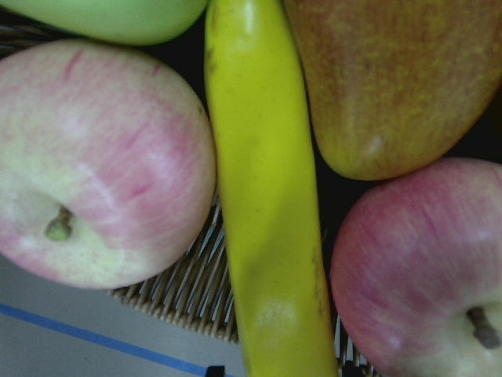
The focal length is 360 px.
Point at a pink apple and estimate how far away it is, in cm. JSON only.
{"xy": [102, 165], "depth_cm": 9.5}
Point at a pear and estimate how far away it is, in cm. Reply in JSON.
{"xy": [391, 78], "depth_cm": 9.2}
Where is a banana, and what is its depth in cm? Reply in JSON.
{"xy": [266, 197], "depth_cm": 12.0}
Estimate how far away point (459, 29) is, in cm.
8.3
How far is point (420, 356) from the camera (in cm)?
10.5
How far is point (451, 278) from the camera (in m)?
0.098
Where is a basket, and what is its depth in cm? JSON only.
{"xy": [189, 306], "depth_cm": 17.0}
